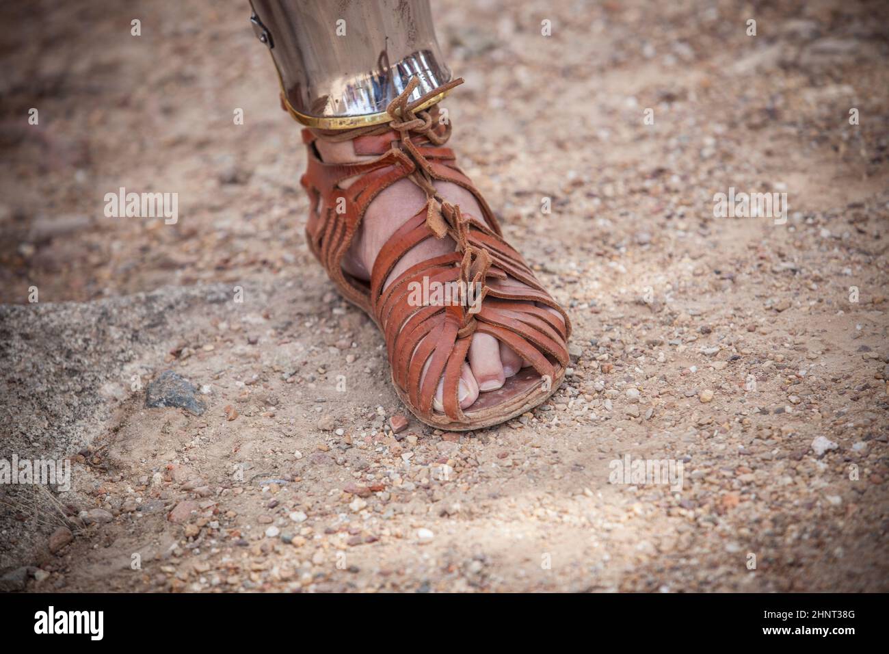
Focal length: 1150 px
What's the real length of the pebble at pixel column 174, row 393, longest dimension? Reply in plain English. Based on the photo, the length of the pebble at pixel column 174, row 393 is estimated at 1.6 inches.
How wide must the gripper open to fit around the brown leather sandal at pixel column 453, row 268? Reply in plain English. Edge to edge, the brown leather sandal at pixel column 453, row 268 spans 3.7 inches.
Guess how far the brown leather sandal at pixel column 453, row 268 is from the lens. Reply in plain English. The scene depth at the brown leather sandal at pixel column 453, row 268 is 27.9 inches.
